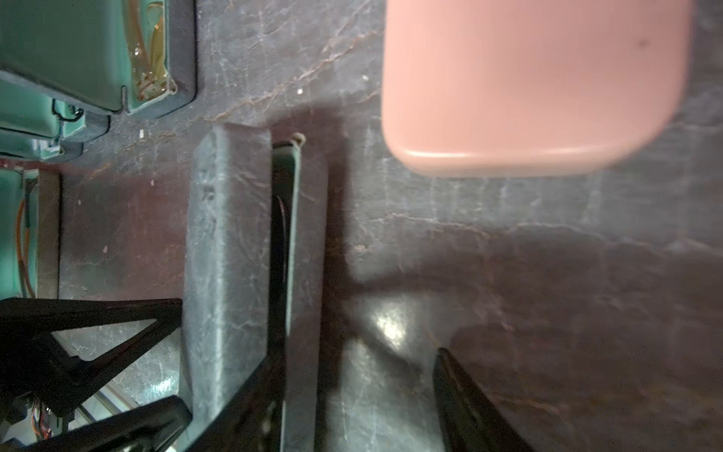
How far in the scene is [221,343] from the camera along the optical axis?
0.086 m

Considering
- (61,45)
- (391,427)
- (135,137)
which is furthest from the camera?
(135,137)

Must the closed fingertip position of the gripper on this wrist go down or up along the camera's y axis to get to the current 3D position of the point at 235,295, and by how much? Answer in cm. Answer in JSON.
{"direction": "up", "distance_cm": 2.7}

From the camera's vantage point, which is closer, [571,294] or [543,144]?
[543,144]

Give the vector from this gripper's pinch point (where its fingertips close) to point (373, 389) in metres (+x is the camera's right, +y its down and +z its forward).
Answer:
(0.007, 0.019, 0.019)

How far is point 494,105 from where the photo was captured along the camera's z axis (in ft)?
0.220

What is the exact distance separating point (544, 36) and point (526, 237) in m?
0.056

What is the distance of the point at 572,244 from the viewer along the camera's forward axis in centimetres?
8.3

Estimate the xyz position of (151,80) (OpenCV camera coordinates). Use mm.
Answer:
(-143, -92, 176)

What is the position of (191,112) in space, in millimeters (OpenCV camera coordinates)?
(-118, -73, 181)

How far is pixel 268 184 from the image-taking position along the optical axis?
3.83 inches

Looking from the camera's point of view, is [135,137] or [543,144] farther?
[135,137]

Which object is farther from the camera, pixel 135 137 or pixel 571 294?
pixel 135 137

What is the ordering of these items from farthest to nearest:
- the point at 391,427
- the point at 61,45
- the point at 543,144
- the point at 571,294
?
the point at 61,45
the point at 391,427
the point at 571,294
the point at 543,144

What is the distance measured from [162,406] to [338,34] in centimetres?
17.0

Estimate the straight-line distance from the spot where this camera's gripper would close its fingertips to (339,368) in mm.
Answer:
32

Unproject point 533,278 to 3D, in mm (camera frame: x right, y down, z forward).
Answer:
(61, 18, 87)

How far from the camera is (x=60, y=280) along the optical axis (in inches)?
11.70

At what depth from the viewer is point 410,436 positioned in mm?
106

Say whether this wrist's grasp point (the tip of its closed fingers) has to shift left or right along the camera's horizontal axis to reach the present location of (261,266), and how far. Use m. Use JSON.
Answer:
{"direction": "left", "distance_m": 0.036}

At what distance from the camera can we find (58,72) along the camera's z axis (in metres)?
0.155

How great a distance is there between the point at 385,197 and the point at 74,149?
13.76 inches

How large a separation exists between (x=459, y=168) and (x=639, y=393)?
82 millimetres

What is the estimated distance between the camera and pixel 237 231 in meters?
0.091

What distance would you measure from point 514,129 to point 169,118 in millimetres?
231

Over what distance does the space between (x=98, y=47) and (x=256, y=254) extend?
0.684 ft

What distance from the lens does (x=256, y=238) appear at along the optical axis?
9.4cm
